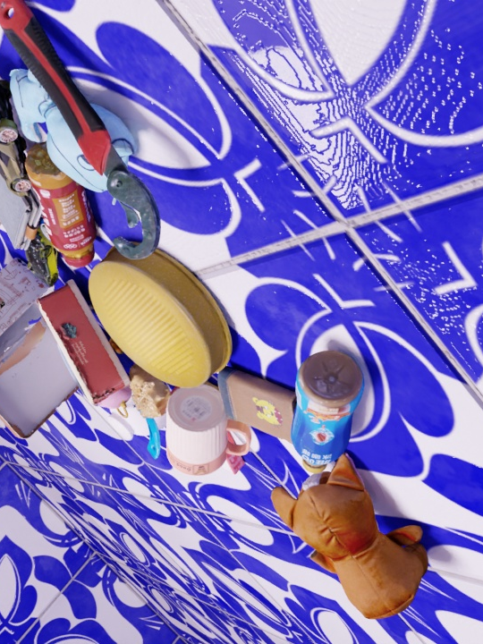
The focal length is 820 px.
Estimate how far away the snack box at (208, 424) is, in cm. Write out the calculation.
Opposite edges: (207, 384), (207, 474)
True size: about 13.2 cm
Size in the image = 474 - 384 = 90 px
Depth = focal length * true size / size in the image = 820 * 13.2 / 90 = 120.3 cm
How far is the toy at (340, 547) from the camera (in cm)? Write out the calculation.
Opposite edges: (278, 487), (394, 615)
True size: about 21.0 cm
Size in the image = sqrt((394 - 278)^2 + (615 - 487)^2) = 173 px
Depth = focal length * true size / size in the image = 820 * 21.0 / 173 = 99.5 cm
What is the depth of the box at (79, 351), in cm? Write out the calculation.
Opposite edges: (54, 290), (112, 396)
True size: about 17.0 cm
Size in the image = sqrt((112 - 54)^2 + (396 - 290)^2) = 121 px
Depth = focal length * true size / size in the image = 820 * 17.0 / 121 = 115.2 cm
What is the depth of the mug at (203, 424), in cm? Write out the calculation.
Opposite edges: (207, 384), (207, 474)
True size: about 11.9 cm
Size in the image = 474 - 384 = 90 px
Depth = focal length * true size / size in the image = 820 * 11.9 / 90 = 108.4 cm
